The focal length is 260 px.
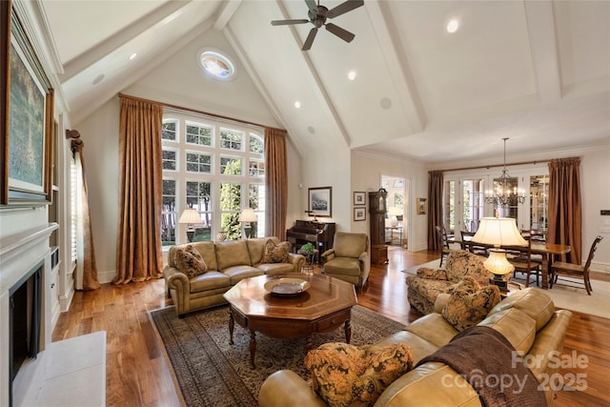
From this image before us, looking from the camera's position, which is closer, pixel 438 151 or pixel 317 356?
pixel 317 356

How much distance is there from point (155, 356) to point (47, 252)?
1.34m

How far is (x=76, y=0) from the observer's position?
2260 mm

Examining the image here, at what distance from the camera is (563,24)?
3053mm

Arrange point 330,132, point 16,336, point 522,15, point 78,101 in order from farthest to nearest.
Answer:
point 330,132 > point 78,101 > point 522,15 > point 16,336

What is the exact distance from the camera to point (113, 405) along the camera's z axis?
186cm

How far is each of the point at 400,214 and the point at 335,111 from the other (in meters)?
6.27

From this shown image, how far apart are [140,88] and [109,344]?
177 inches

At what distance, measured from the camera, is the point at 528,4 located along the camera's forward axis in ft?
9.58

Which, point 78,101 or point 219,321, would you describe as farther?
point 78,101

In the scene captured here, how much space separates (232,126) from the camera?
6.16 meters

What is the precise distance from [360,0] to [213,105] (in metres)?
4.05

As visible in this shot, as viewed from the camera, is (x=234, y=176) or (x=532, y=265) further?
(x=234, y=176)

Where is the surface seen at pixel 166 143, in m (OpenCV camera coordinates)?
(-2.88, -1.25, 5.37)

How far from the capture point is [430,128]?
4.71 metres

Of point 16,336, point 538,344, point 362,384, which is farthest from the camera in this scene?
point 16,336

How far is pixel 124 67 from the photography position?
13.3ft

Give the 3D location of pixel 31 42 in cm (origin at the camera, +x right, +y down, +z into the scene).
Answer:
(-197, -116, 186)

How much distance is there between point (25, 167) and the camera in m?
1.71

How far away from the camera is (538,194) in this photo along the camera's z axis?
21.1 feet

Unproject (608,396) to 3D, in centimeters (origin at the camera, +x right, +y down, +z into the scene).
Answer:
(232, 148, 197)

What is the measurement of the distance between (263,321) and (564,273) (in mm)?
5217

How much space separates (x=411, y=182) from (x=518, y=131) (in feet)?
10.6
